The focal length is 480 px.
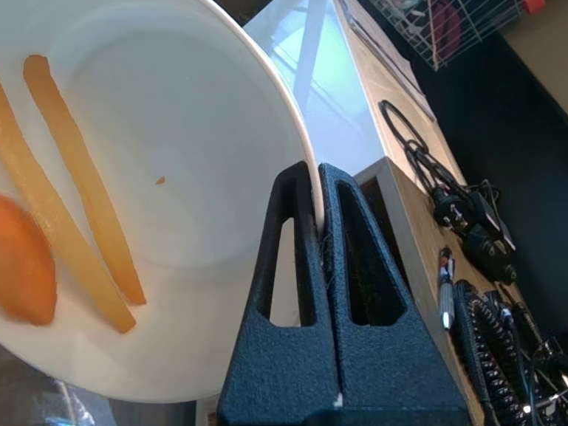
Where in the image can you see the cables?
[511,340]

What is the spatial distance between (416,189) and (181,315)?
407 millimetres

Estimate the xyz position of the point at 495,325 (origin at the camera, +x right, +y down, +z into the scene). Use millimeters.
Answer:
(191, 102, 433)

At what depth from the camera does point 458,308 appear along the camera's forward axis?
38.2 cm

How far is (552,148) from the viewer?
2.763 ft

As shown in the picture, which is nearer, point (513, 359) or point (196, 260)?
point (196, 260)

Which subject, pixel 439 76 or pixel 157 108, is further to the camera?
pixel 439 76

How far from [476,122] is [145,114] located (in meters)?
0.948

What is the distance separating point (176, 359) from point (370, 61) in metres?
0.645

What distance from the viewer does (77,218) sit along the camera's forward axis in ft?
0.542

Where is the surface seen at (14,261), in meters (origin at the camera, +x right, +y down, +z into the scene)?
(-0.083, 0.015, 0.145)

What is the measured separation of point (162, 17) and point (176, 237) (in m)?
0.078

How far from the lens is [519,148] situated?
887 millimetres

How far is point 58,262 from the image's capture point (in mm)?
163

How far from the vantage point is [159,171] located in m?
0.169

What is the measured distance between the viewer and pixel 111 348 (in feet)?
0.532

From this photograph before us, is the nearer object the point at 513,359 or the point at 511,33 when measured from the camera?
the point at 513,359

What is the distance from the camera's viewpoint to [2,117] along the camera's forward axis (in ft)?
0.453
